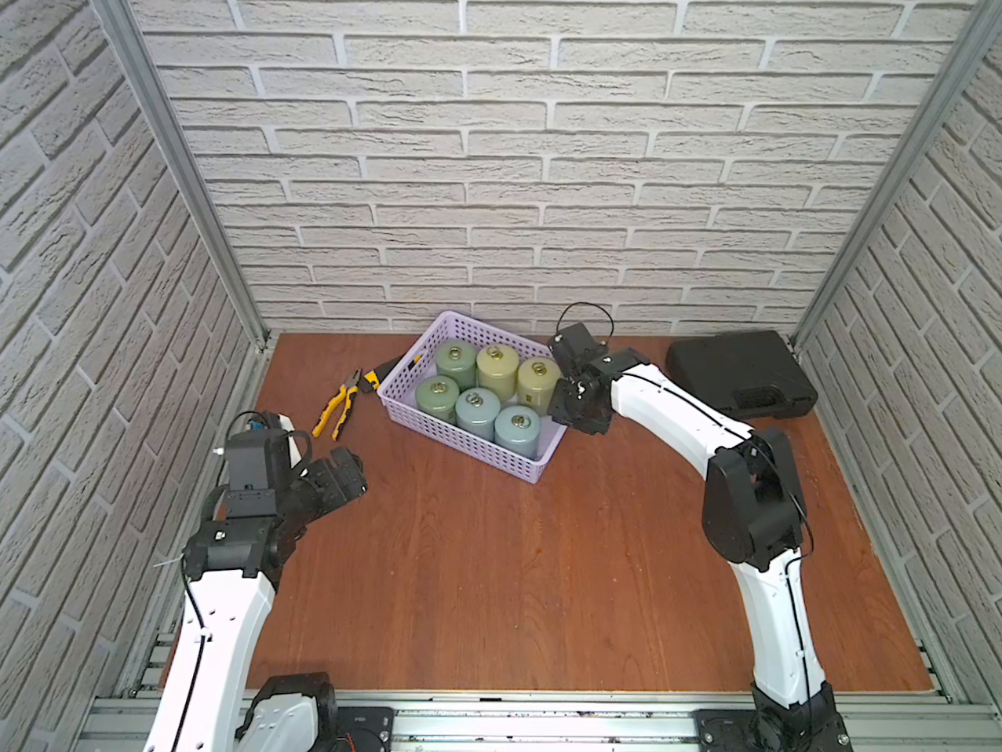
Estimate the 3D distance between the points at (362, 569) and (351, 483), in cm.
26.2
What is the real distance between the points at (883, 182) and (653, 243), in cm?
38.5
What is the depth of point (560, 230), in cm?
107.0
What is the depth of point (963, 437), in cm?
83.0
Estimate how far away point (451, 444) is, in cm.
103.7
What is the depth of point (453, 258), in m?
1.119
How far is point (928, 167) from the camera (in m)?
0.903
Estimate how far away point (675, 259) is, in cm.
112.2
